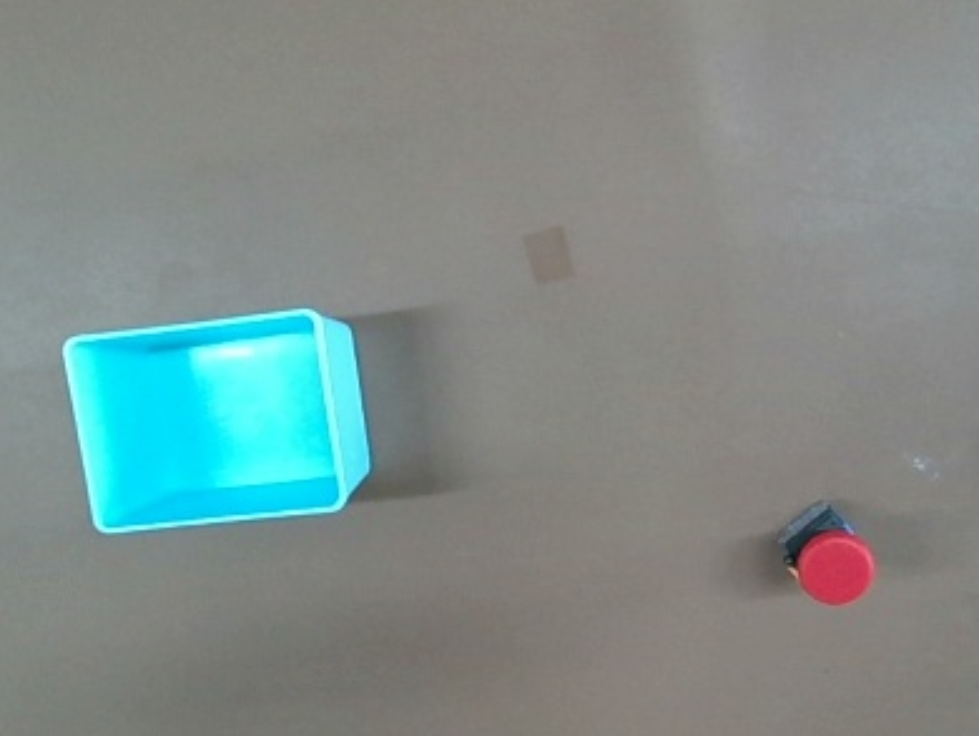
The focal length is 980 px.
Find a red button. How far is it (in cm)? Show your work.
Location: (839, 561)
Endpoints: (797, 567), (874, 567)
Span in pixels = 874 − 797 = 77 px
Physical span ≈ 3.9 cm
Depth = focal length × physical span / span in pixels = 980 × 3.9 / 77 = 49.6 cm
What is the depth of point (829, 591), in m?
0.50
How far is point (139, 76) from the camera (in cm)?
56.6
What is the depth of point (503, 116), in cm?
55.3
